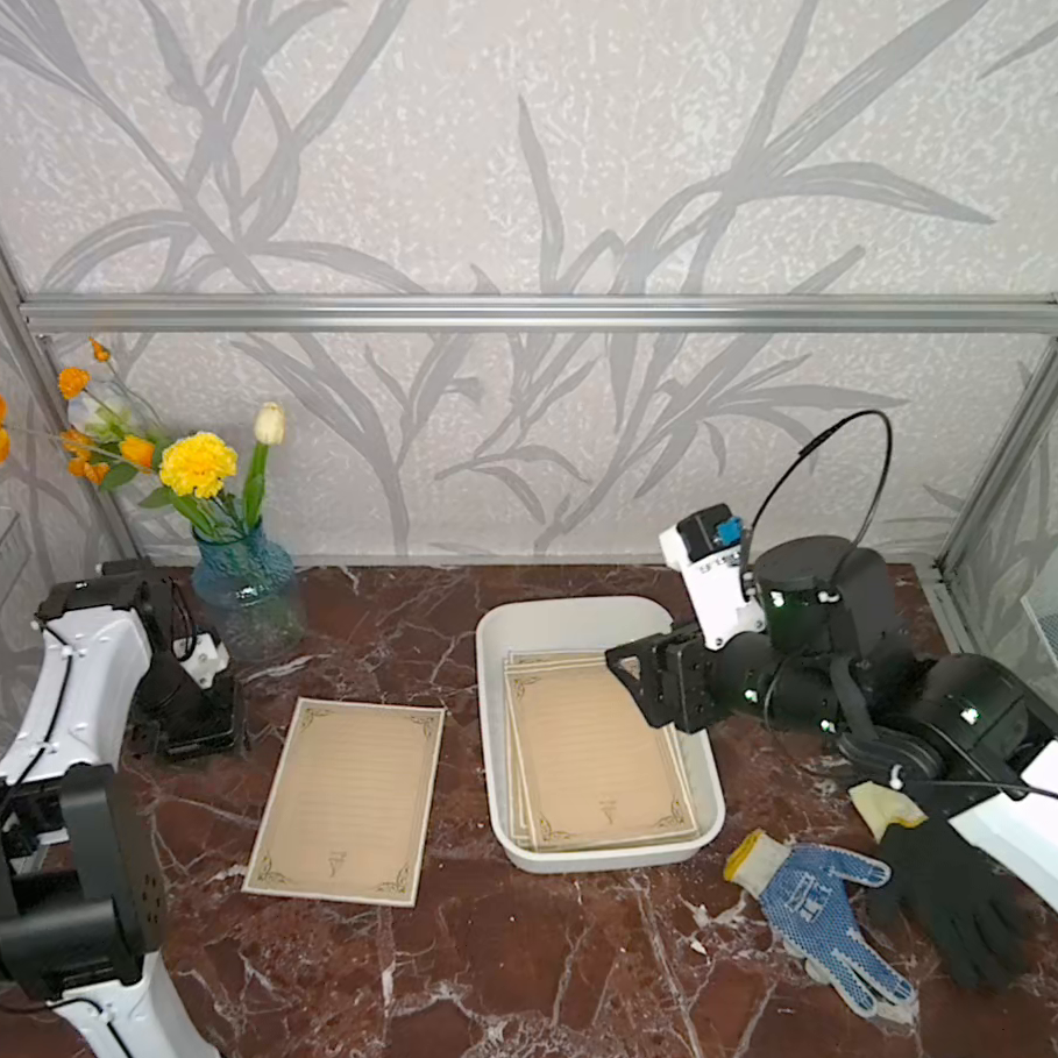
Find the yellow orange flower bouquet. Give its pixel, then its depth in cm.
(107, 435), 102.0 cm
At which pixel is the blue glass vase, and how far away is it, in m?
(249, 590), 1.045 m
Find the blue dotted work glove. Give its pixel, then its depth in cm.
(806, 892), 91.6 cm
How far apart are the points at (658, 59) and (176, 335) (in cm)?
59.4
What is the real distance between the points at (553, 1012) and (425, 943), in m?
0.147
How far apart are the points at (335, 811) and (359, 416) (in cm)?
49.6
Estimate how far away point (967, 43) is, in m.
0.786
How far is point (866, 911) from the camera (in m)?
0.903
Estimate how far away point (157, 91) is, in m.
0.810
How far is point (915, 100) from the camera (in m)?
0.822
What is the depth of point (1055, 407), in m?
1.036
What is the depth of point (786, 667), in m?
0.535
